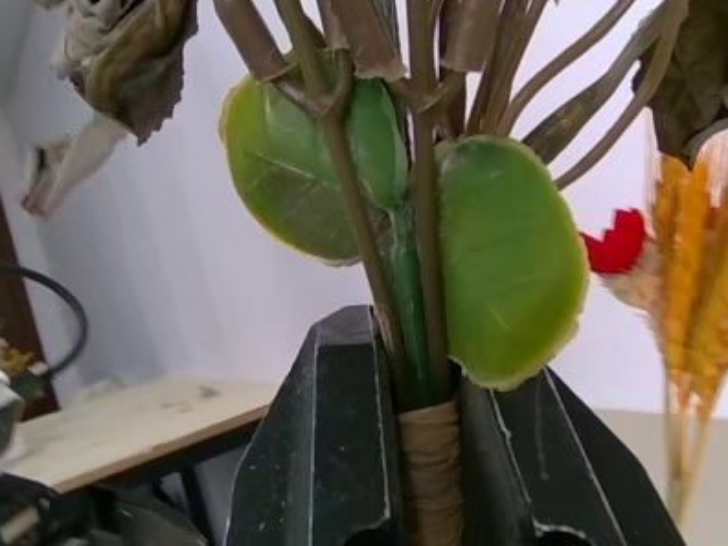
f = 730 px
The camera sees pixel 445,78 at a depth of 78 mm.
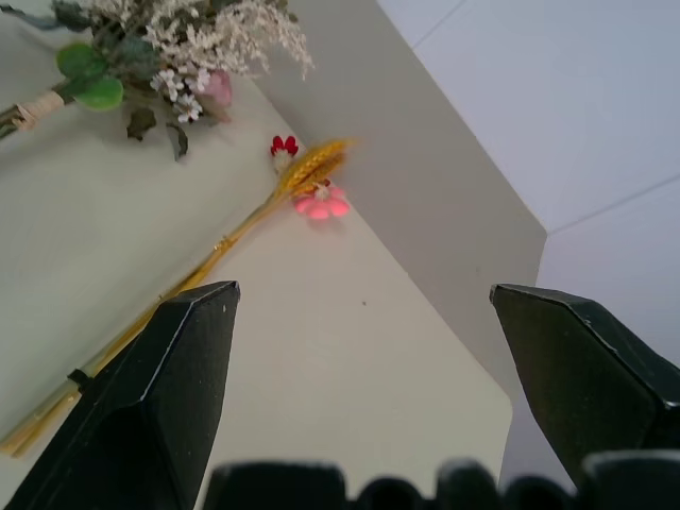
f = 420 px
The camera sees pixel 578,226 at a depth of 743 mm.
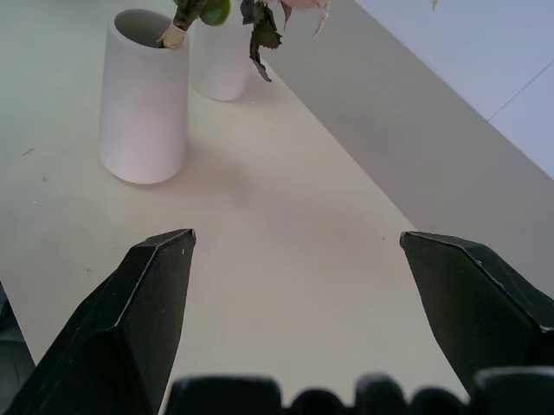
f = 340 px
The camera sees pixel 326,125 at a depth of 509 mm.
